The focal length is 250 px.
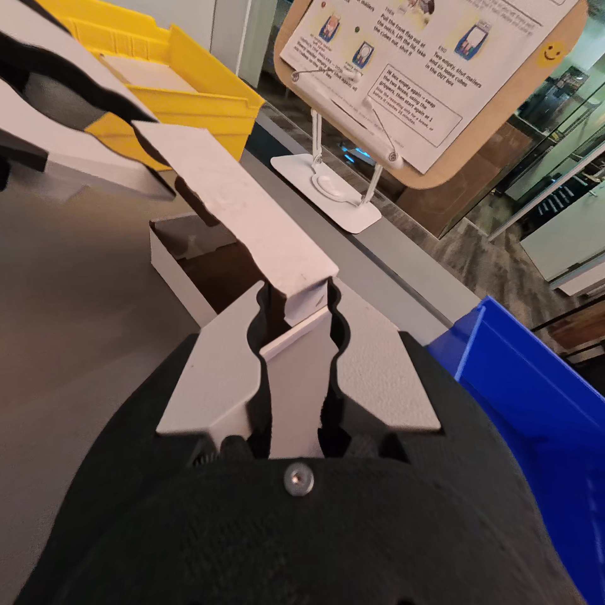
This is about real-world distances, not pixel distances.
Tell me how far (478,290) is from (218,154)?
267.0cm

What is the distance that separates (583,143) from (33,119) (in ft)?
21.324

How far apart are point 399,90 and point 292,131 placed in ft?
9.141

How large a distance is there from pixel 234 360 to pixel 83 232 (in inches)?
10.56

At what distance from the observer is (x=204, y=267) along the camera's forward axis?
0.930 feet

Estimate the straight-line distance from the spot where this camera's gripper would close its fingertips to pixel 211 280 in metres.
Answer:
0.159

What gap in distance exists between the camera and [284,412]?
230 mm

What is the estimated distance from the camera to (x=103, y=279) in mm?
230

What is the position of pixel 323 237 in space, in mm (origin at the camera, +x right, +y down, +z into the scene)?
(34, -108, 420)

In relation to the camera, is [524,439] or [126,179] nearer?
[126,179]

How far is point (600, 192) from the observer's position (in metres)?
3.161

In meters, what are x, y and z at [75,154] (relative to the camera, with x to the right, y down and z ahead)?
(-0.114, -0.074, 0.127)

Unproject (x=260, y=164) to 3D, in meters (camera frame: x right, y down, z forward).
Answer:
(-0.077, -0.255, 0.470)

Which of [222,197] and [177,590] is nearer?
[177,590]

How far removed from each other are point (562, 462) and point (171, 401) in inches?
17.57

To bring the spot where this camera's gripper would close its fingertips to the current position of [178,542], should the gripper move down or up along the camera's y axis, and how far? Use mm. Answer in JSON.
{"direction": "down", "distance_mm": 53}

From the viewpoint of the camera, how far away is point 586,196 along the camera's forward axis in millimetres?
3286

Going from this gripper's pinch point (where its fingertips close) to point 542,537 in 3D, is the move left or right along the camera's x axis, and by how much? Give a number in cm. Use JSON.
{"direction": "right", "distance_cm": 4.5}

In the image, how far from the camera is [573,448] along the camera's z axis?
1.006 feet

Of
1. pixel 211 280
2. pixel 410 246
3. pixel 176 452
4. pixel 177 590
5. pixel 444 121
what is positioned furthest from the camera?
pixel 410 246

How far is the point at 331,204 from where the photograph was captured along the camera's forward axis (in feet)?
1.608

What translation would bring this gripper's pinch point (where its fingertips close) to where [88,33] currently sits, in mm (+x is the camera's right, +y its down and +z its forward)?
(-284, -345, 185)

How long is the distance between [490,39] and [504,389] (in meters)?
0.424

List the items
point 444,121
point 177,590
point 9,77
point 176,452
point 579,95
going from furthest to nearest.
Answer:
point 579,95
point 444,121
point 9,77
point 176,452
point 177,590

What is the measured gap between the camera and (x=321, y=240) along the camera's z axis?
0.412m

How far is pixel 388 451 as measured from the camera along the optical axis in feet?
0.214

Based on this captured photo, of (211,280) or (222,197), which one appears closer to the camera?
(222,197)
